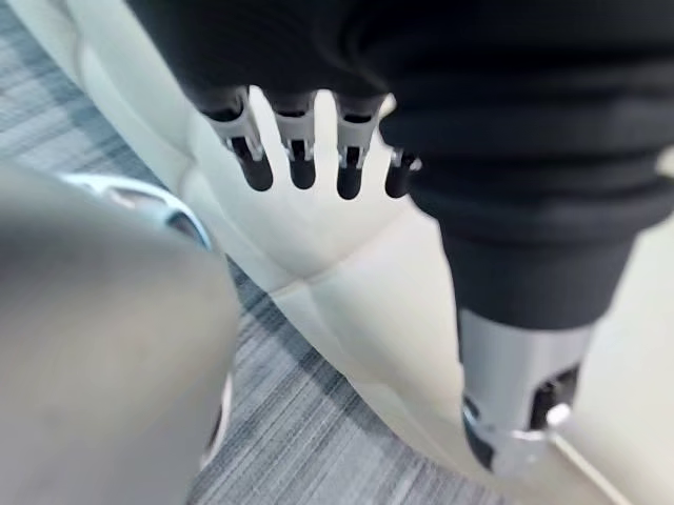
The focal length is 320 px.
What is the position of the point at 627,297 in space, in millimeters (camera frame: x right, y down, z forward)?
(310, 38, 349)

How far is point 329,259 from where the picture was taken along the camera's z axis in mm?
405

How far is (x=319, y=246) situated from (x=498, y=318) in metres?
0.347

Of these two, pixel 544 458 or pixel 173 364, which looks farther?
pixel 544 458

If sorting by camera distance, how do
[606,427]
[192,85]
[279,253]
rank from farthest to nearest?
[279,253]
[606,427]
[192,85]

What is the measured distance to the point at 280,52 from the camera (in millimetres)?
64

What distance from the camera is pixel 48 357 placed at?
0.406ft

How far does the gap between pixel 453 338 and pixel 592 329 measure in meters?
0.286

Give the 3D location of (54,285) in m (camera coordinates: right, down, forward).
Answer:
(-0.124, 0.010, 0.135)

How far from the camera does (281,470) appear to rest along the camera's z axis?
57.9 cm

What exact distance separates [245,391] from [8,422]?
0.512 metres

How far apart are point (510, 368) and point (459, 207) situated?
3.7 centimetres

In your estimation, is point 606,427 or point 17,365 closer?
point 17,365

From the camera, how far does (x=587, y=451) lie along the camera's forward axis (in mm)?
281

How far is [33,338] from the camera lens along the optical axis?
0.122m

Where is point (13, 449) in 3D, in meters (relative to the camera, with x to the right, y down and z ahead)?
(-0.117, 0.066, 0.108)

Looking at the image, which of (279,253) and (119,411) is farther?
(279,253)

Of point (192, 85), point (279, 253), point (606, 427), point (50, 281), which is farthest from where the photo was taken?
point (279, 253)

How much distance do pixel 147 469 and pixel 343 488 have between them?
1.888ft

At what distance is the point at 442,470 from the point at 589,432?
1.680 feet

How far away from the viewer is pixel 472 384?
78 mm

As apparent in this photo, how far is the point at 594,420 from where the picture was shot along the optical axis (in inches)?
11.25

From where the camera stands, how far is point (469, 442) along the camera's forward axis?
9.1 centimetres
